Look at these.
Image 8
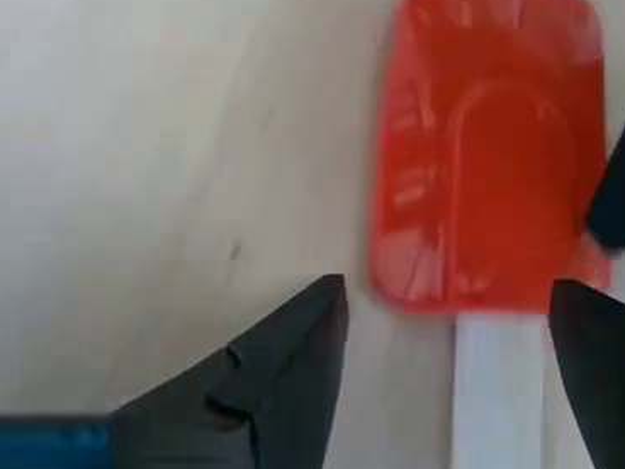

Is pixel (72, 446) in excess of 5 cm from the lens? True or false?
false
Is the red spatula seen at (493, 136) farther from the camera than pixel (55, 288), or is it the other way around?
red spatula seen at (493, 136)
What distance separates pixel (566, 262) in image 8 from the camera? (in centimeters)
12.8
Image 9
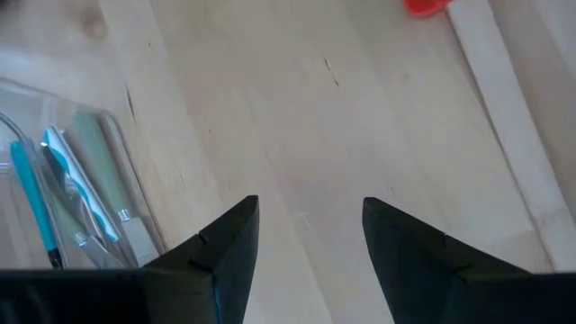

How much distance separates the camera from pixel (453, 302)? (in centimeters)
5.9
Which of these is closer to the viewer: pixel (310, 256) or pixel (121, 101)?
pixel (310, 256)
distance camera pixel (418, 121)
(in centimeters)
18.9
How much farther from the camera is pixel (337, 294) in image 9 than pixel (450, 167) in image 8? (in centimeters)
8.2
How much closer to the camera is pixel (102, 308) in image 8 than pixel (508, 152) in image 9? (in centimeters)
7.1
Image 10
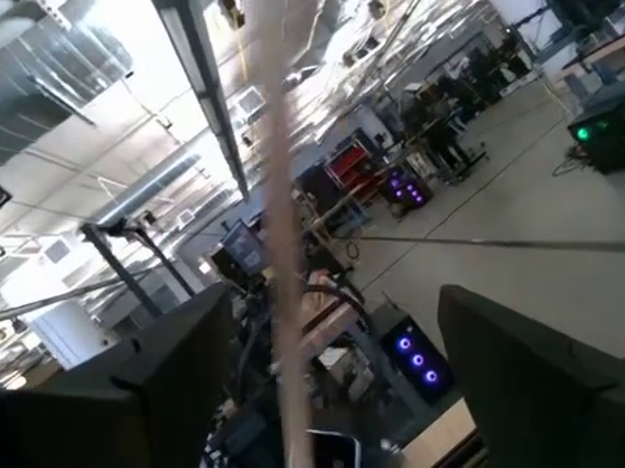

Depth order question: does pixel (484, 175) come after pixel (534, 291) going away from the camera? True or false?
true
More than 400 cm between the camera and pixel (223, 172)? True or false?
true
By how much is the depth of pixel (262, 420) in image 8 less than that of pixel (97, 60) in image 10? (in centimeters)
229.3
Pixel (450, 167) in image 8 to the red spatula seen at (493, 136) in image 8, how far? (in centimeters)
1.4
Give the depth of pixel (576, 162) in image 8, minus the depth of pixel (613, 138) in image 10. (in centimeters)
-299.3
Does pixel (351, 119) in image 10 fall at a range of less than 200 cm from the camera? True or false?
false
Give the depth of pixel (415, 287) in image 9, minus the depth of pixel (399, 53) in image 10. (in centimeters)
-487.5
